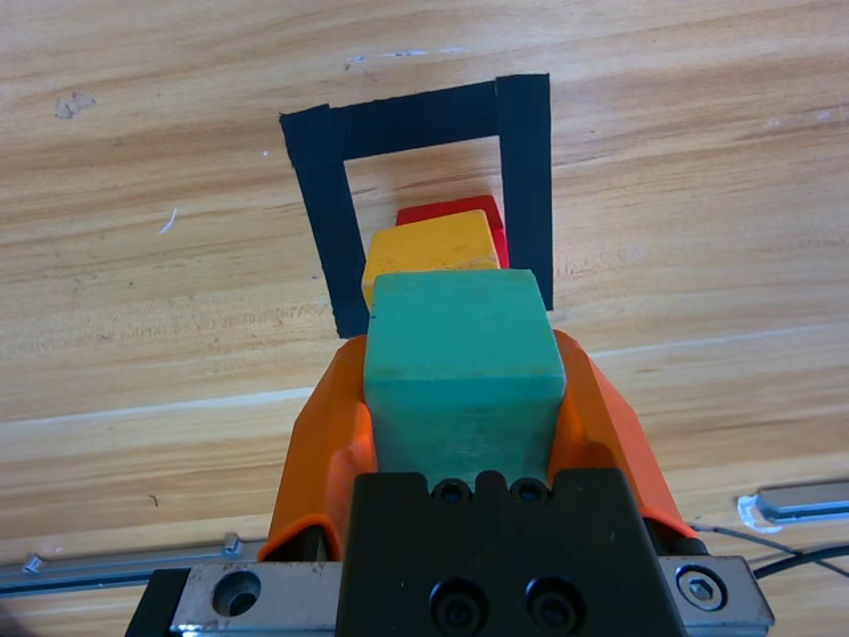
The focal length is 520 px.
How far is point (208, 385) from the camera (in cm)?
26.8
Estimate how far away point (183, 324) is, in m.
0.248
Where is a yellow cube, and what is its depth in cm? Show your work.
Location: (455, 242)
Opposite edges: (365, 272), (489, 234)
Size in pixels = √((489 − 365)² + (272 − 234)²) = 130 px
Physical size ≈ 3.8 cm
Distance from the camera = focal length × physical size / size in pixels = 520 × 3.8 / 130 = 15.2 cm
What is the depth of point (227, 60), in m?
0.189
